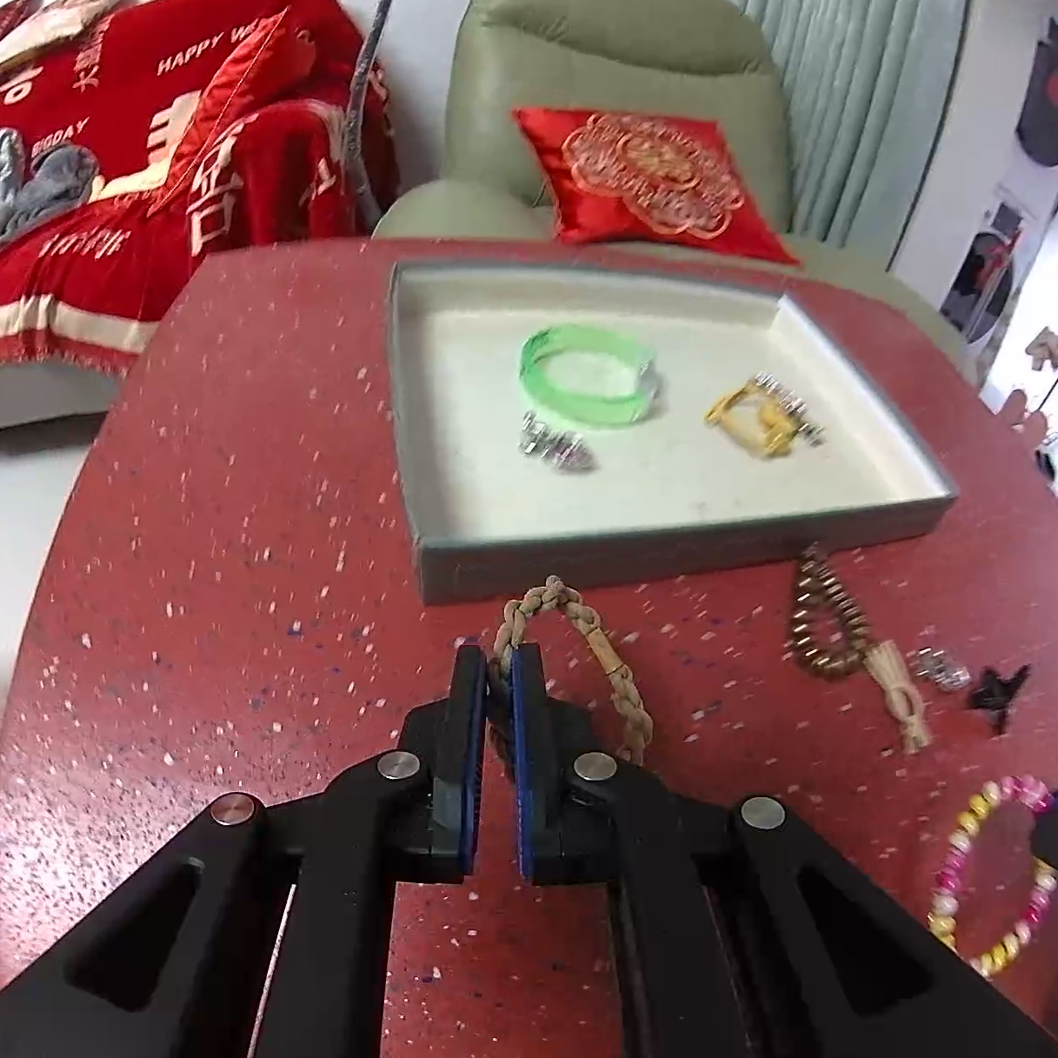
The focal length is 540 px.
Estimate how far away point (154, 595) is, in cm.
14.3
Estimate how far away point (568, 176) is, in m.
0.694
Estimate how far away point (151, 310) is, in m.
0.606
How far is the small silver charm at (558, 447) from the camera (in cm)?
20.9
